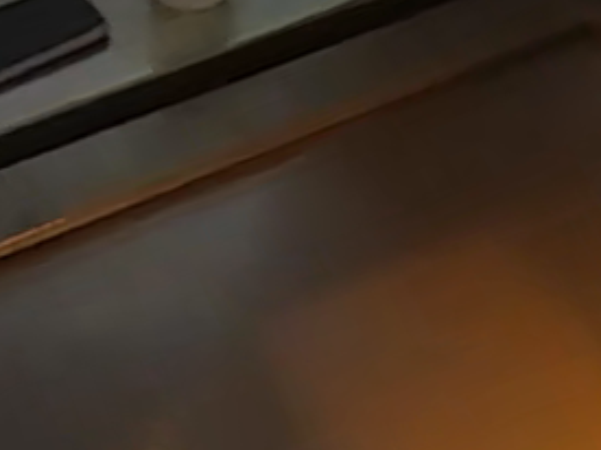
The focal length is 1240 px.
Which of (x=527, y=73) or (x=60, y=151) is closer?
(x=60, y=151)

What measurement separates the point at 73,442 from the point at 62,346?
0.086 meters

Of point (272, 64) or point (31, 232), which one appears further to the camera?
point (272, 64)

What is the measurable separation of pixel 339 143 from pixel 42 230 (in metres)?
0.241

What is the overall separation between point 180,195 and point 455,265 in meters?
0.236

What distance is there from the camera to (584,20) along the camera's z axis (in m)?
1.040

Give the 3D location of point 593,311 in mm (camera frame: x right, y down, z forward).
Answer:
(243, 72, 1055)

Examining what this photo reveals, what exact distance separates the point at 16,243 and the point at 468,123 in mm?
366

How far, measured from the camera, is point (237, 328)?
3.238 feet

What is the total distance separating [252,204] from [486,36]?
0.245 metres

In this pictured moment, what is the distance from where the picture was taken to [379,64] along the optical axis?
3.285ft

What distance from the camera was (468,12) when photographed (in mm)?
1039

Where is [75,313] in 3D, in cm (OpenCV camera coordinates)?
(-17.0, 6.7, 92.8)

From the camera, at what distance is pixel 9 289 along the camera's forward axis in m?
0.883

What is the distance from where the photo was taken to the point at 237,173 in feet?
3.062

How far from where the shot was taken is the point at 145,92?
93.8 cm

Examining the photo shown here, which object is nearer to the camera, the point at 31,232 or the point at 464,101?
the point at 31,232

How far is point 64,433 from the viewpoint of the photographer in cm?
95.9

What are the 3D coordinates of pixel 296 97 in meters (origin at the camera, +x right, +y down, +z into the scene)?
(-0.004, -0.101, 0.974)

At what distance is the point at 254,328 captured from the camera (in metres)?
0.987

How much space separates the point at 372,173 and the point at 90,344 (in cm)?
25.6
